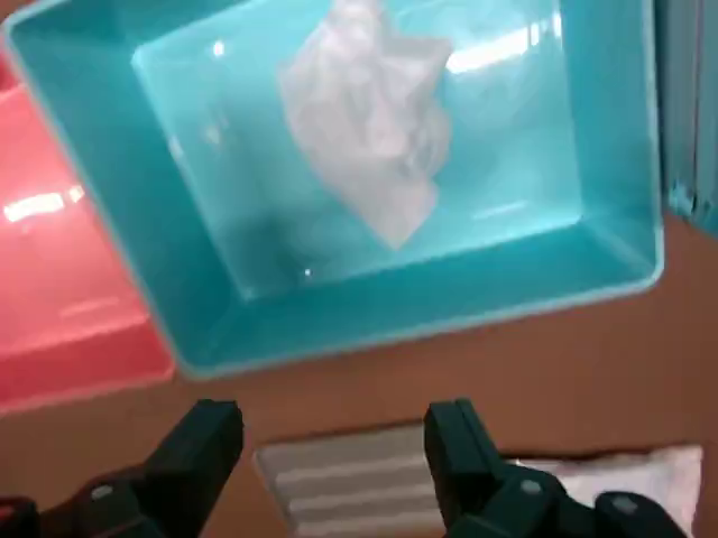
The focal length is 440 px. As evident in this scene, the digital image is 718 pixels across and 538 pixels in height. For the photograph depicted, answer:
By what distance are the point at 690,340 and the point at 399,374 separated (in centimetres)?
24.5

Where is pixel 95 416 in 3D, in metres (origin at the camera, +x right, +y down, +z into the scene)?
(-0.291, 0.156, 0.469)

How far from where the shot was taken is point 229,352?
0.332 meters

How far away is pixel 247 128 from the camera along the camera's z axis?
0.330 metres

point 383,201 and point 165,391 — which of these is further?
point 165,391

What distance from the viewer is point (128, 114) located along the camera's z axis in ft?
1.045

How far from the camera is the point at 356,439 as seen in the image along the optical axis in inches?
17.23

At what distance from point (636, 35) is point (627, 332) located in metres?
0.244

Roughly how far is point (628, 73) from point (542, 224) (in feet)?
0.426

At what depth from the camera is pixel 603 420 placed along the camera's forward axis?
1.307 feet

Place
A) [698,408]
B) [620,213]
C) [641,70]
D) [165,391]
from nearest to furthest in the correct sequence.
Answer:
[641,70] < [620,213] < [698,408] < [165,391]

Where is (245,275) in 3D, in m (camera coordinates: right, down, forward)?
(-0.104, 0.001, 0.384)

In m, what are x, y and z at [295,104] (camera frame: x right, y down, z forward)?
(-0.047, -0.120, 0.306)

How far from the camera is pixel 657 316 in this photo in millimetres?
353

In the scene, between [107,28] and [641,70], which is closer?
[641,70]

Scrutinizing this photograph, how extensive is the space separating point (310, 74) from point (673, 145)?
0.725 feet

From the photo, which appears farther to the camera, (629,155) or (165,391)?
(165,391)

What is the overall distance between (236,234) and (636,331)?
346 millimetres

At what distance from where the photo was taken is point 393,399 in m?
0.415

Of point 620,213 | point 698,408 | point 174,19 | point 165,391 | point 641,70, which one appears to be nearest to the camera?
point 641,70

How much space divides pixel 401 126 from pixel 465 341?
19.2 centimetres

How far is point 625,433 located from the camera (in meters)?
0.401

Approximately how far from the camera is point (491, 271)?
12.46 inches
